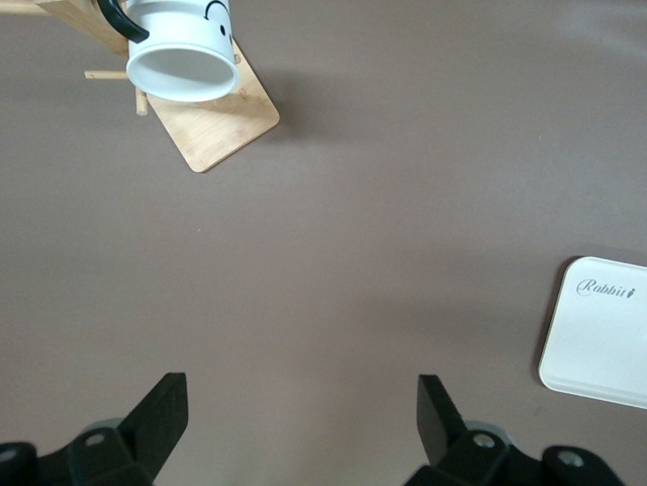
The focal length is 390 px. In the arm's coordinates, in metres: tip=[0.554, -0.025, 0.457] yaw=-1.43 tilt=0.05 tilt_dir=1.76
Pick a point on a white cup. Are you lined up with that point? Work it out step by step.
White cup: pixel (180, 46)
Going straight down, the gripper lands at: (335, 260)
Gap right in the picture ≈ -0.108 m
Gap up in the picture ≈ 0.209 m
Picture right, in the arm's axes = (cos(yaw), sin(yaw)) = (cos(-1.43), sin(-1.43)) = (0.140, -0.990)
Picture up, in the arm's axes = (-sin(yaw), cos(yaw)) = (0.990, 0.140)
Move = gap right × picture right + gap up × picture up = -0.108 × (0.140, -0.990) + 0.209 × (0.990, 0.140) = (0.192, 0.136) m
Target = tip + move = (0.554, -0.025) + (0.192, 0.136) = (0.746, 0.111) m
Distance to move = √(0.192² + 0.136²) = 0.235 m
Lined up (within 0.02 m)? 0.235 ≥ 0.02, so no
